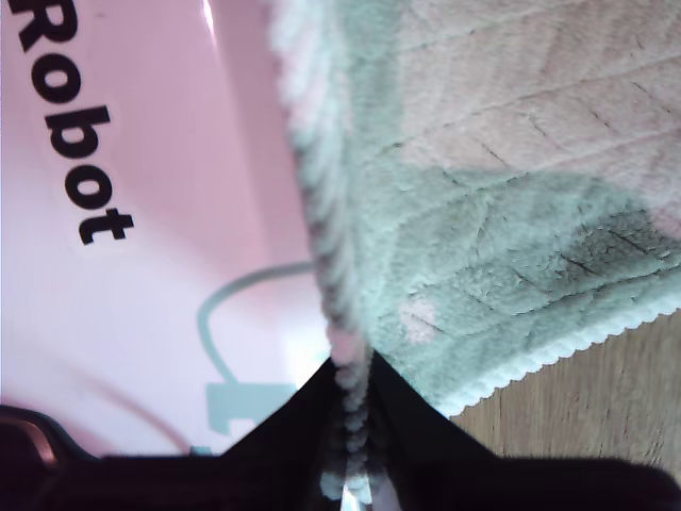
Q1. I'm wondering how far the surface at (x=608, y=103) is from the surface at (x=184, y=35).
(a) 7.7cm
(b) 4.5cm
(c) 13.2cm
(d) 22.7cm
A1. c

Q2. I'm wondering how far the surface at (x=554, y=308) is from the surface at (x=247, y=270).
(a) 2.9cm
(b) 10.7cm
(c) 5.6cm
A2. b

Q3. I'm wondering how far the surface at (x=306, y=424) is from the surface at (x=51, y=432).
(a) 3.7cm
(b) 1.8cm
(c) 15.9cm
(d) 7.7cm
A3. c

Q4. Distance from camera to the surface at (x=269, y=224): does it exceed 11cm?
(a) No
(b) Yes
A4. b

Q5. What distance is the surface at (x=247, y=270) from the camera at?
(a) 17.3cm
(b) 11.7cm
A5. a

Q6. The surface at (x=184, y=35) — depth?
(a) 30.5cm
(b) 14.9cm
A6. b

